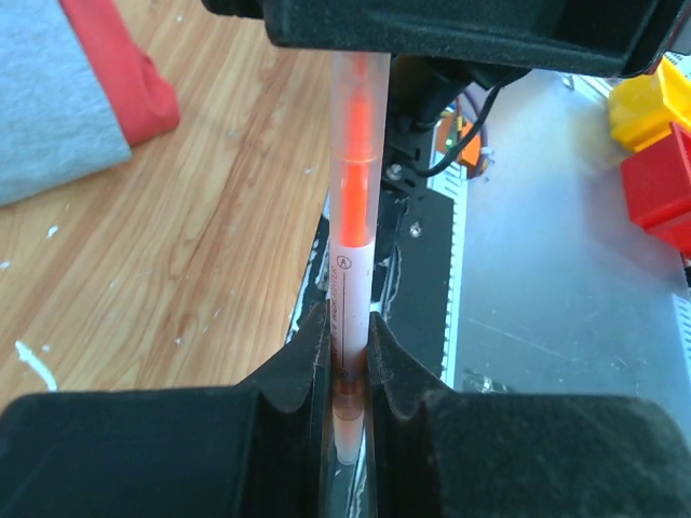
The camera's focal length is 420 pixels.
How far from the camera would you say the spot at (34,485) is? Approx. 3.0 centimetres.
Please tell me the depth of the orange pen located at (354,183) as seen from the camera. Approx. 9.3 centimetres.
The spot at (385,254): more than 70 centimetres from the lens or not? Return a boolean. False
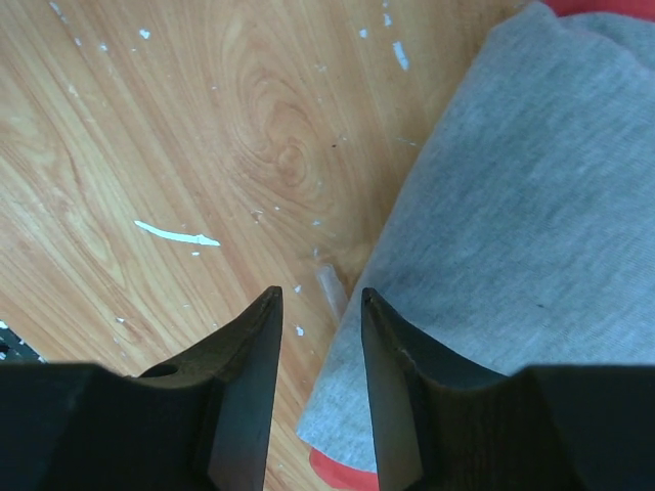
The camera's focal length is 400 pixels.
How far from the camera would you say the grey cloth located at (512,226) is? Approx. 11.7 centimetres.
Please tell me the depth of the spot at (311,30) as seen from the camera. Approx. 11.9 centimetres.
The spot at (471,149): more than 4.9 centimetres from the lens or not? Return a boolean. True
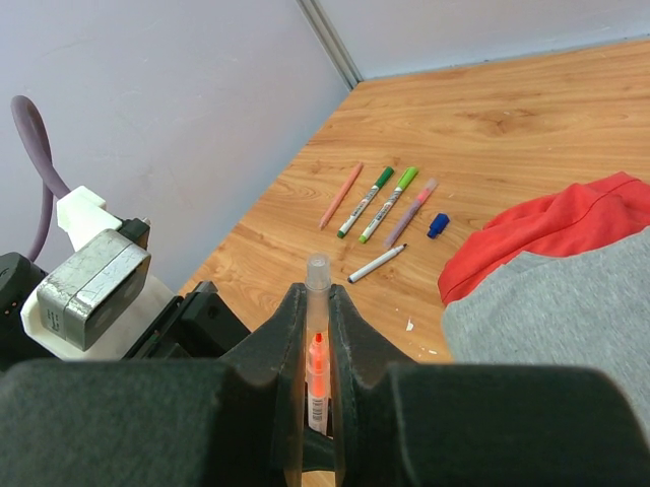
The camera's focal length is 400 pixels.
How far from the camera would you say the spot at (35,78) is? Approx. 60.5 centimetres.
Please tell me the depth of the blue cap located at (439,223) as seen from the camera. Approx. 48.1 centimetres.
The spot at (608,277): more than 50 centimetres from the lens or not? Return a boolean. False
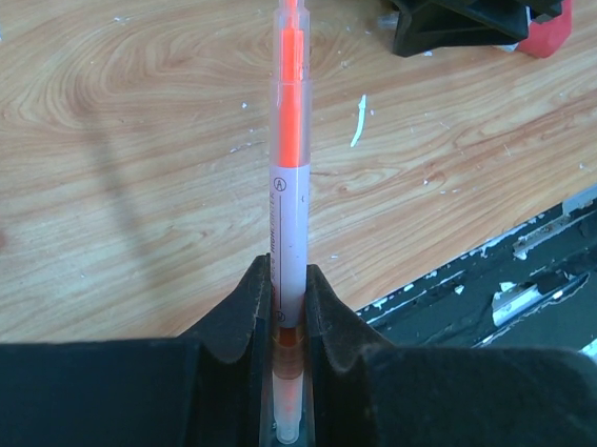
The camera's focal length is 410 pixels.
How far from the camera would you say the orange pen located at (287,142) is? Approx. 9.3 centimetres.
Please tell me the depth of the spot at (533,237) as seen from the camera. Approx. 31.2 centimetres.
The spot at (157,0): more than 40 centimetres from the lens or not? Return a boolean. False
